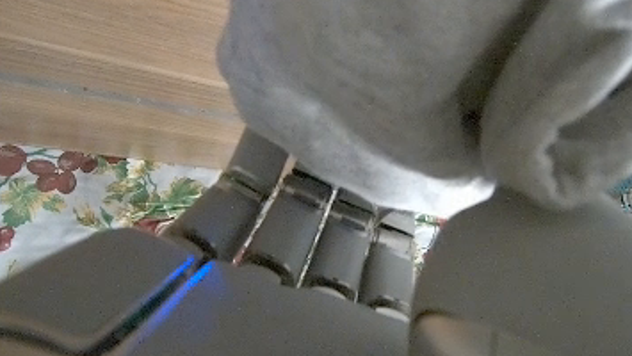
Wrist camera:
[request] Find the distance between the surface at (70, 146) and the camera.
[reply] about 629 millimeters
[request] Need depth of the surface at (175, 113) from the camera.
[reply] about 477 millimeters
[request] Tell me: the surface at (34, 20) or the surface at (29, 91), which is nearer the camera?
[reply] the surface at (34, 20)
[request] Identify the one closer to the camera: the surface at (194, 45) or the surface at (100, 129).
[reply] the surface at (194, 45)
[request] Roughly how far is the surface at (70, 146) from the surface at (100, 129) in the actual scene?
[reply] about 119 millimeters
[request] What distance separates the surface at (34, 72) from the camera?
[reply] about 400 millimeters
